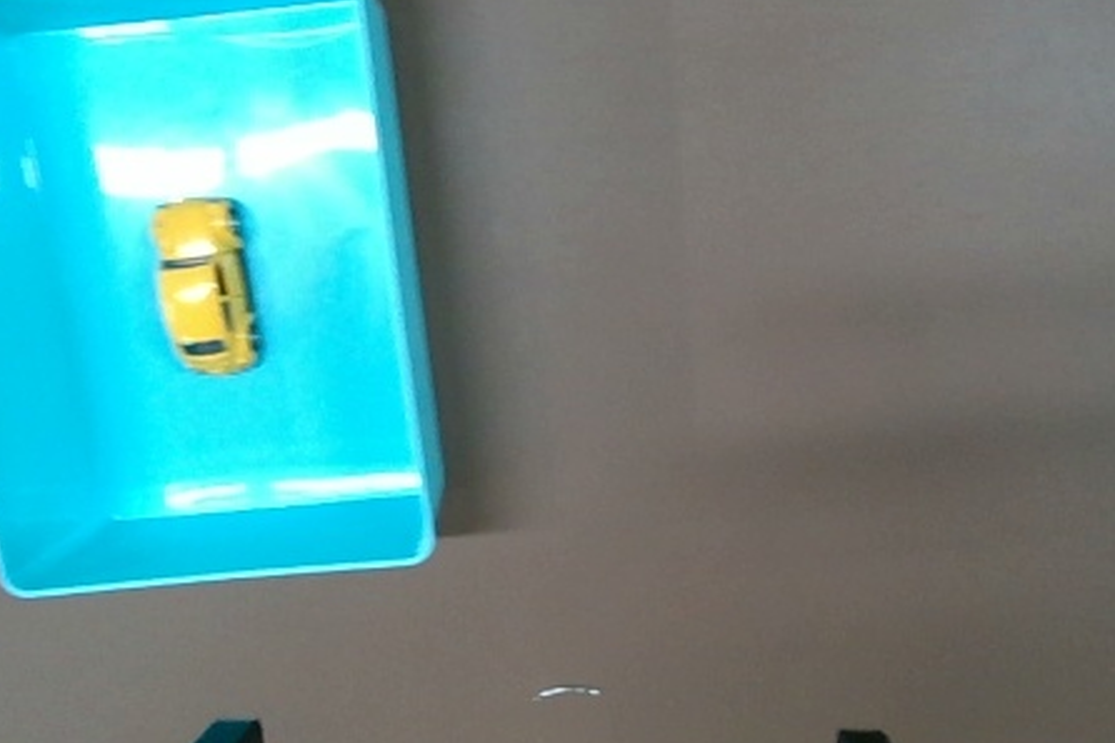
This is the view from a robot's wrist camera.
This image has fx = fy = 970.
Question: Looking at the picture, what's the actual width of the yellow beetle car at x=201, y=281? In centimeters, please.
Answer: About 4.8 centimeters

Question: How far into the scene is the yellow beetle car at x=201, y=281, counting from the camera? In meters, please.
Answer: About 0.557 meters

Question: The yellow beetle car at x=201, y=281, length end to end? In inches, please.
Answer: About 3.9 inches

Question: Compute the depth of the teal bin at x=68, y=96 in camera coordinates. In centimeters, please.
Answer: About 56.6 centimeters

